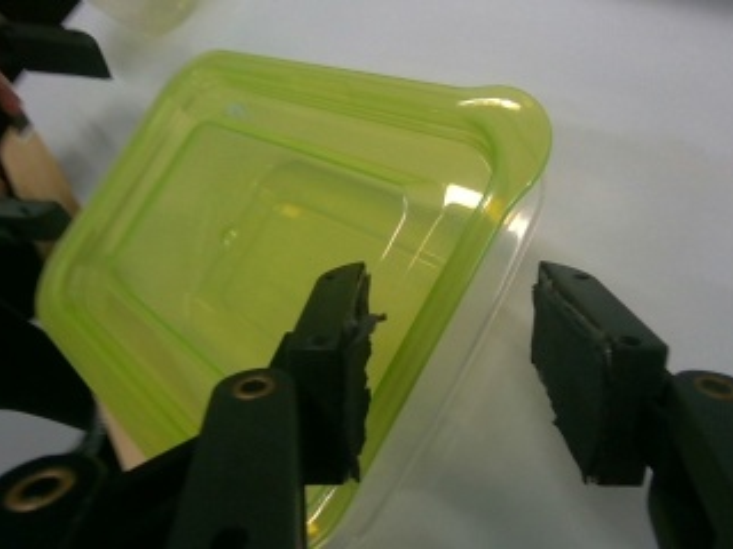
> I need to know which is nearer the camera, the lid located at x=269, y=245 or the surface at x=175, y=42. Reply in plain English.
Between the surface at x=175, y=42 and the lid located at x=269, y=245, the nearer to the camera turns out to be the lid located at x=269, y=245.
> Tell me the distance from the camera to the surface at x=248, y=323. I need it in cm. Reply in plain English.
Looking through the camera, the surface at x=248, y=323 is about 19.4 cm away.
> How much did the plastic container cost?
I can't tell its price from the photo.
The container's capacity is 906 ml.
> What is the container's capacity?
906 ml
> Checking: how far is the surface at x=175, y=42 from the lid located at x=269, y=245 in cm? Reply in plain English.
A straight line from the surface at x=175, y=42 to the lid located at x=269, y=245 would be 19.2 cm long.
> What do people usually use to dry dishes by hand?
A dish towel
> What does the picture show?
Black gripper fingers are positioned around the edge of a clear plastic container with a translucent green lid on a white surface.
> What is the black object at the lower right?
It is one of the gripper's fingers.
